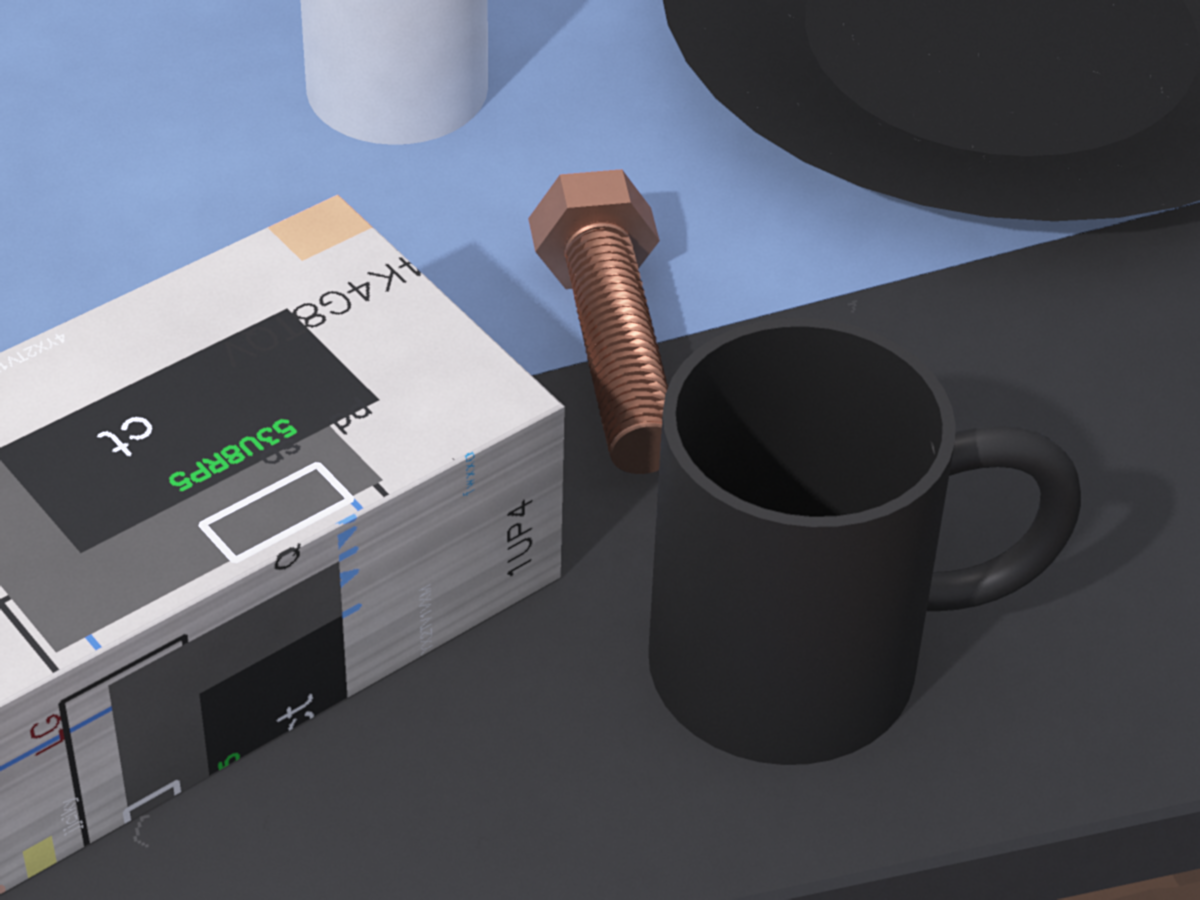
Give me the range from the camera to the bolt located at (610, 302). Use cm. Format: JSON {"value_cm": 76.9}
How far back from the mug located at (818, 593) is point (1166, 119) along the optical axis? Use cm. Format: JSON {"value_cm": 21.7}
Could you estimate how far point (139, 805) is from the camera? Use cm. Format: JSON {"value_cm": 67.2}
